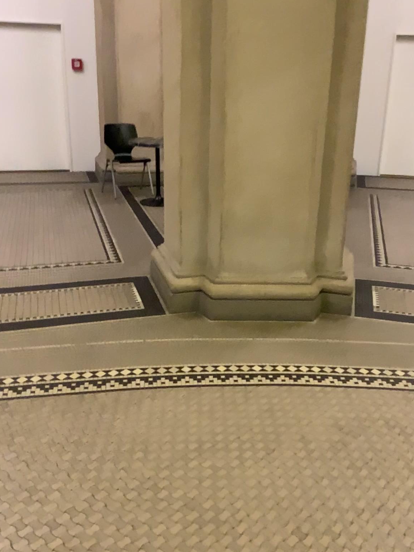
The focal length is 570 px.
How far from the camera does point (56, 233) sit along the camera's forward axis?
4.98 m

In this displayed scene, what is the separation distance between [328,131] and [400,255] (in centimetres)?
192

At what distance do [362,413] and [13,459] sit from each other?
1.52 meters

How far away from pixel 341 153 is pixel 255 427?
5.71 feet

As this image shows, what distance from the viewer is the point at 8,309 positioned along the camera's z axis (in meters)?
3.63

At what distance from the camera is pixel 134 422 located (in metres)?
2.55

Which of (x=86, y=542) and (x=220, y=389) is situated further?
(x=220, y=389)

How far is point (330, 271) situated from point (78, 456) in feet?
6.74

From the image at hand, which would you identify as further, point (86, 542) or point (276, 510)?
point (276, 510)

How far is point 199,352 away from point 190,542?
49.7 inches

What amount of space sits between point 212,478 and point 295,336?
130 centimetres

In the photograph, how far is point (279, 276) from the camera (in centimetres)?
358

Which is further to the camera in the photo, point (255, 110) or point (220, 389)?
point (255, 110)

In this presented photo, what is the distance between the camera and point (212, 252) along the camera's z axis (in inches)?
140

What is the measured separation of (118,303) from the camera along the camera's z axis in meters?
3.74

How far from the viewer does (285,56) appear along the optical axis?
10.2 ft

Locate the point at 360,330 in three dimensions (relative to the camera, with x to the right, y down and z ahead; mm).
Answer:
(939, 334, 3466)

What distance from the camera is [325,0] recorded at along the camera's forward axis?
119 inches

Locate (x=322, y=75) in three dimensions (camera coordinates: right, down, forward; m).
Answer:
(0.66, -1.15, 3.17)

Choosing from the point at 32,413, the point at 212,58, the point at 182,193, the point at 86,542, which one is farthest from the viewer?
the point at 182,193

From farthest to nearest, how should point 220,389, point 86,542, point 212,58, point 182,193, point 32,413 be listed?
1. point 182,193
2. point 212,58
3. point 220,389
4. point 32,413
5. point 86,542

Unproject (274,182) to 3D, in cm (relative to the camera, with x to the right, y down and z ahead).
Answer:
(40, -56, 336)

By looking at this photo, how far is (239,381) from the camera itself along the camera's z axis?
9.50ft
